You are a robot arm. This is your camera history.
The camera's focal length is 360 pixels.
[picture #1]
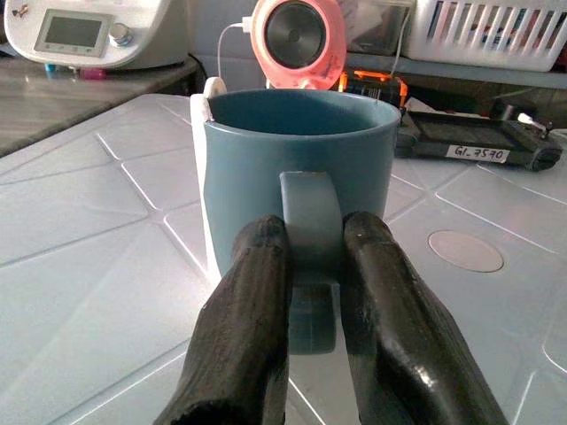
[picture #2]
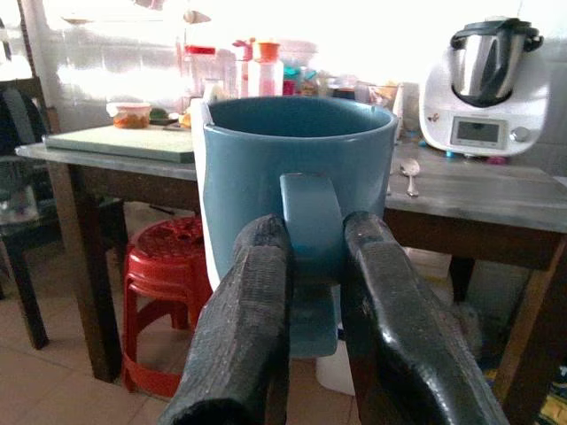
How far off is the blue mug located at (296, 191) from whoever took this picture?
97 millimetres.
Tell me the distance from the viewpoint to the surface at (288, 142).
100 millimetres.
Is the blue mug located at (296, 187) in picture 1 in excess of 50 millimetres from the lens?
Yep.
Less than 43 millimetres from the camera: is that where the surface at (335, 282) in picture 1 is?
Nope.
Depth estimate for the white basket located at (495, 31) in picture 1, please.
488 millimetres.
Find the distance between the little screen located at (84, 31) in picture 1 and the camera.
589 millimetres.
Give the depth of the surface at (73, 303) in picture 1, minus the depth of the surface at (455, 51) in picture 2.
-711 millimetres.
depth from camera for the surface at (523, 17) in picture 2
915 millimetres.
